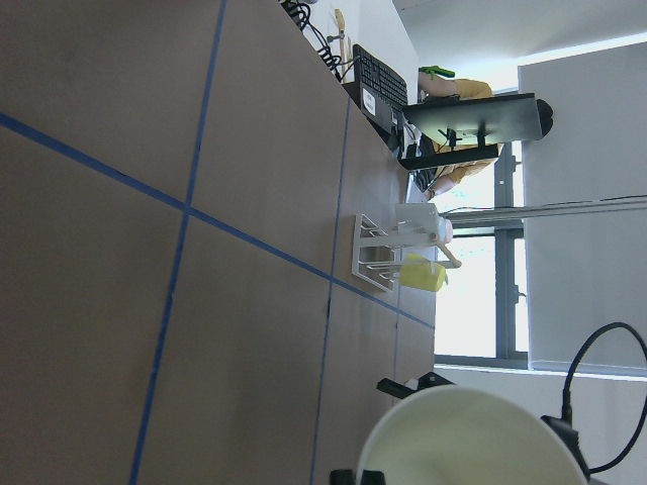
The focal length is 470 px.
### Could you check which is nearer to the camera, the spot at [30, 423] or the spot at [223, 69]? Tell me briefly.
The spot at [30, 423] is closer to the camera.

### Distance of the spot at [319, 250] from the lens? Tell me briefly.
The camera is 89.6 cm from the spot at [319, 250].

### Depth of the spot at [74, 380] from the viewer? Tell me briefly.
Roughly 43.0 cm.

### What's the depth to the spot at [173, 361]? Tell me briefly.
Approximately 54.5 cm.

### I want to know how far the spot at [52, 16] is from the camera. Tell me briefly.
The camera is 41.2 cm from the spot at [52, 16].

